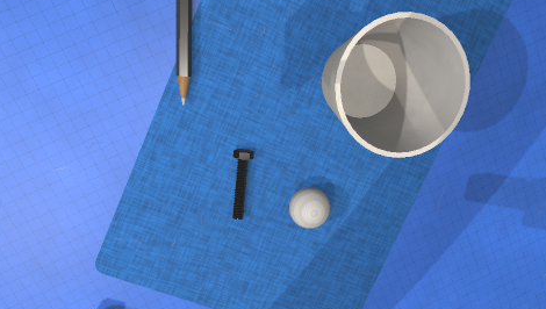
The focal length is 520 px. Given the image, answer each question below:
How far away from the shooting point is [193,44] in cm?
35.7

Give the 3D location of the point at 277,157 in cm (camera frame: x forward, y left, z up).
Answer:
(37.9, -0.4, -0.3)

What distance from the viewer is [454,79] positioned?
0.31 metres

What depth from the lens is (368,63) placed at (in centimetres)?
37.3

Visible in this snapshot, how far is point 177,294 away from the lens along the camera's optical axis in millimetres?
385

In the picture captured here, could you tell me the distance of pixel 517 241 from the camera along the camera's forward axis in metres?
0.42

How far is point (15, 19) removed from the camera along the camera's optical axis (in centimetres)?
33.9

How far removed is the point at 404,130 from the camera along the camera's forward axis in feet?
1.10

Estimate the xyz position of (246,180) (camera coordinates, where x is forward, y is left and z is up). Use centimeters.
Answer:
(37.8, 1.8, -1.9)

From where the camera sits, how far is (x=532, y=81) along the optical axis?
399 millimetres

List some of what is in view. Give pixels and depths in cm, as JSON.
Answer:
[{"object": "pencil", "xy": [184, 13], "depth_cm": 34.4}, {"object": "cup", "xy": [399, 84], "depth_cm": 37.4}, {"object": "bolt", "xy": [241, 180], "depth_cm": 36.8}, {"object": "ball", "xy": [309, 207], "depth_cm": 35.9}]
